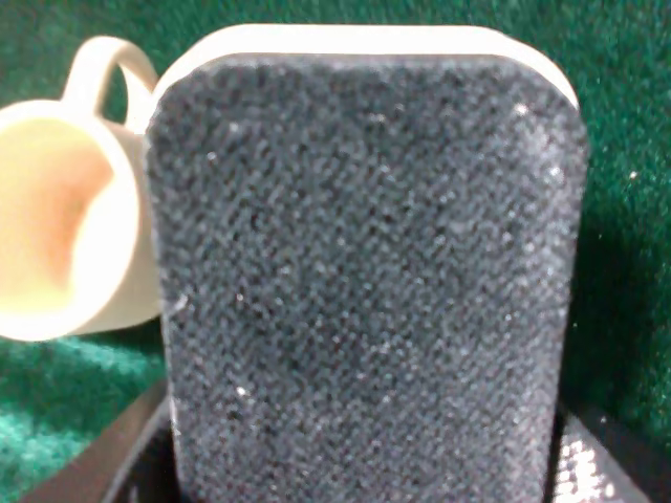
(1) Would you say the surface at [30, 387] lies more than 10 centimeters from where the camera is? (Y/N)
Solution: Y.
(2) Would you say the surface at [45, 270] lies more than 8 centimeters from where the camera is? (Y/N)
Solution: Y.
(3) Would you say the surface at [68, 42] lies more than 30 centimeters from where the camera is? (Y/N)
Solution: N.
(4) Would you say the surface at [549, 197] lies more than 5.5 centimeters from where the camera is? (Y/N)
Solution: Y.
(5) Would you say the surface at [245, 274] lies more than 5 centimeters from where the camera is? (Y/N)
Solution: Y.
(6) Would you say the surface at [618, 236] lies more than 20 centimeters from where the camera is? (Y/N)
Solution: N.
